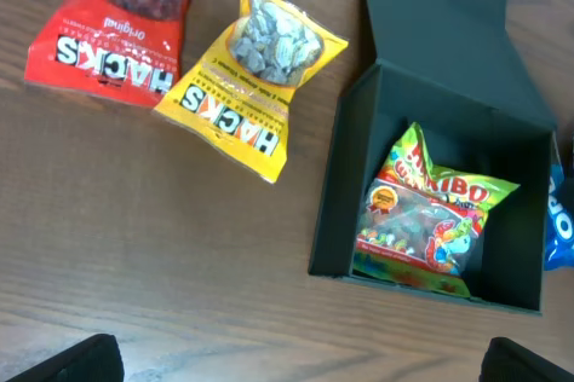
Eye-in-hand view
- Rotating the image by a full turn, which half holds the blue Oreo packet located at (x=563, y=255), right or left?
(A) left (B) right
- (B) right
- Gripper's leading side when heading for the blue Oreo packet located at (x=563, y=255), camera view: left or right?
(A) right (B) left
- (A) right
